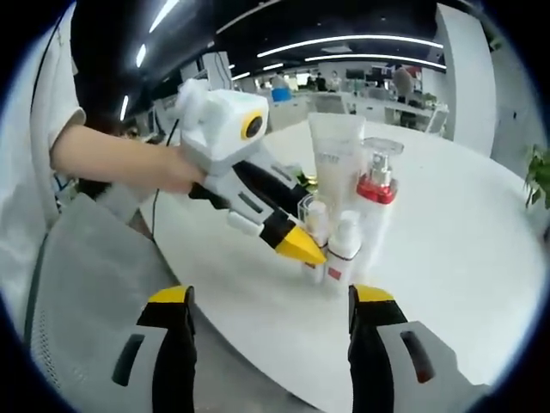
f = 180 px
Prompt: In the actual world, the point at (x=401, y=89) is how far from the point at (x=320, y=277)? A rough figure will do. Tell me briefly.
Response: It's about 4.14 m.

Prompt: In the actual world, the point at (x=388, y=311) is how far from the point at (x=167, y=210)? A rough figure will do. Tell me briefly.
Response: It's about 0.51 m.

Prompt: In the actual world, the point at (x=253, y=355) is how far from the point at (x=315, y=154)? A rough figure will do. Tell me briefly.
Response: It's about 0.23 m.

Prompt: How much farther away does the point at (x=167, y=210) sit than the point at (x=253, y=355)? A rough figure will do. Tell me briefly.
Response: Around 0.29 m deeper.

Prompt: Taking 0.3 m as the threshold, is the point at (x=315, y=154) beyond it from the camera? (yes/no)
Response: no

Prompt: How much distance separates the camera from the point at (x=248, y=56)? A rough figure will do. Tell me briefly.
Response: Estimated at 3.75 m.

